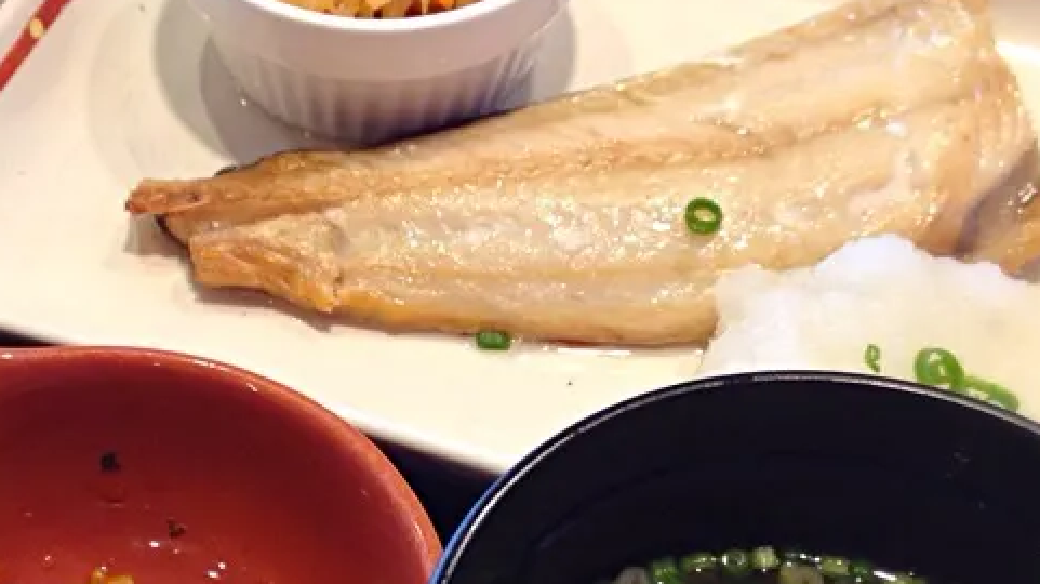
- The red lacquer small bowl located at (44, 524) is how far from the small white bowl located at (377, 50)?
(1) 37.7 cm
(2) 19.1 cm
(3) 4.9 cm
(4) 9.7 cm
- 4
